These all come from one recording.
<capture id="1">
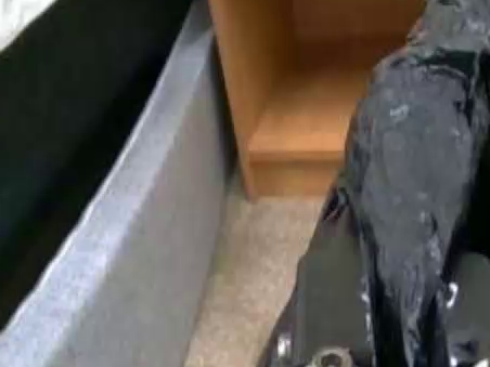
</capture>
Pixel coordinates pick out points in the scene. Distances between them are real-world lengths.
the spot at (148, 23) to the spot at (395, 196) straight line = 61.4 centimeters
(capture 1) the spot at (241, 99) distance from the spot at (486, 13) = 61.9 centimeters
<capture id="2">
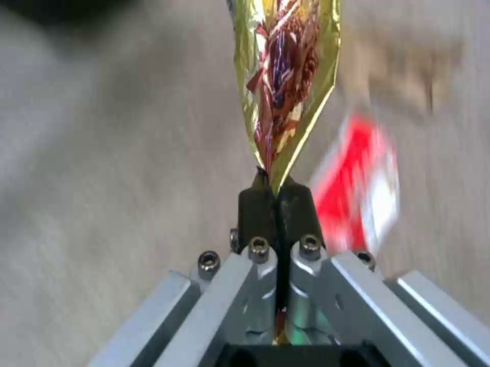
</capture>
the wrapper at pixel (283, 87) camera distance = 12.1 centimeters
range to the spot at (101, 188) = 33.9 centimeters
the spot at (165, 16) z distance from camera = 46.5 centimeters
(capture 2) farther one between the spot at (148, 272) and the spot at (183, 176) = the spot at (183, 176)
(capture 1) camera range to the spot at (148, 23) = 69.0 centimeters
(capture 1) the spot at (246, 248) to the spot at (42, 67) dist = 33.1 centimeters
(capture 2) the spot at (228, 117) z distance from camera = 37.5 centimeters
